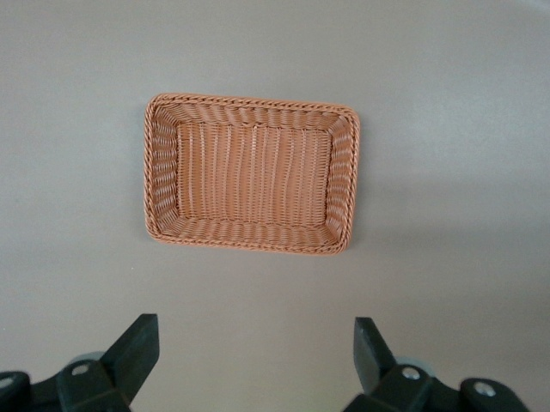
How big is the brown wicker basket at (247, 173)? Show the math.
Physical span ≈ 34.6 cm
Edge pixels: (144, 166), (356, 181)
Apparent span = √((356 − 144)² + (181 − 166)²) = 213 px
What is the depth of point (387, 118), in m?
0.58
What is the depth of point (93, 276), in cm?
63.4
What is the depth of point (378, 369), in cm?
11.4
